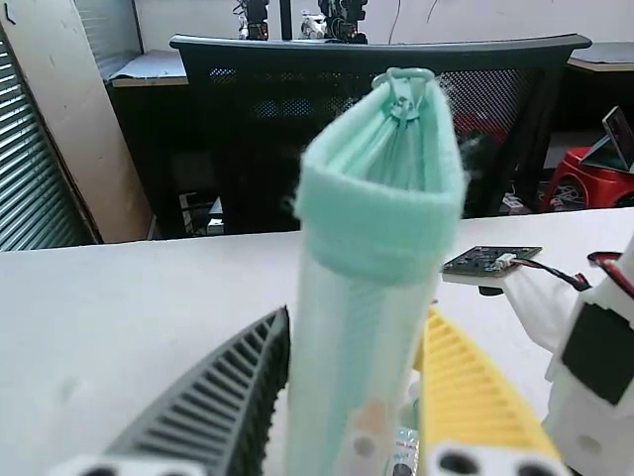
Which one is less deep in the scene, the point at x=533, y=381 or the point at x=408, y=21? the point at x=533, y=381
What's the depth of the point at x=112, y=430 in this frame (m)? 0.277 m
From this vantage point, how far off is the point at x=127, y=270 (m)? 0.426 m
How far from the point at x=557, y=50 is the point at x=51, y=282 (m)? 0.571 m
